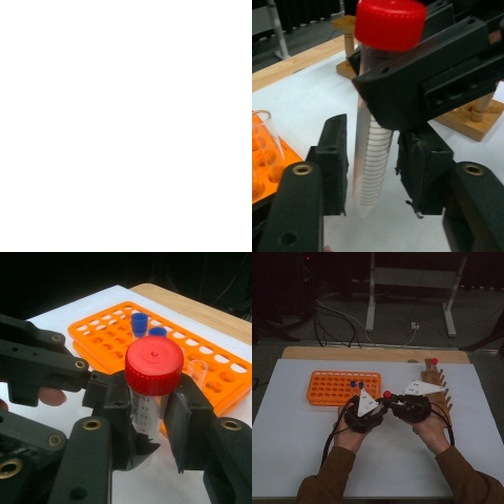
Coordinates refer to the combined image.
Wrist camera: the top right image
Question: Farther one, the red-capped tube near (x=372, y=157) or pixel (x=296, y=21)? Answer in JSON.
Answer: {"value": "pixel (x=296, y=21)"}

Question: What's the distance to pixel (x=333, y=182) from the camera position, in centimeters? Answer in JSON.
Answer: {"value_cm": 7.7}

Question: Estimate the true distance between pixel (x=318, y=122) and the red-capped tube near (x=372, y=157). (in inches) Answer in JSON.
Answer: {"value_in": 7.7}

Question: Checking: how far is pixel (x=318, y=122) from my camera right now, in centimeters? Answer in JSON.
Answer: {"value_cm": 29.0}

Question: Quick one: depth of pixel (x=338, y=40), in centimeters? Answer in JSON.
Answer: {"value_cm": 52.5}

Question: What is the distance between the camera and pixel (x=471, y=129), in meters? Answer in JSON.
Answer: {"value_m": 0.269}

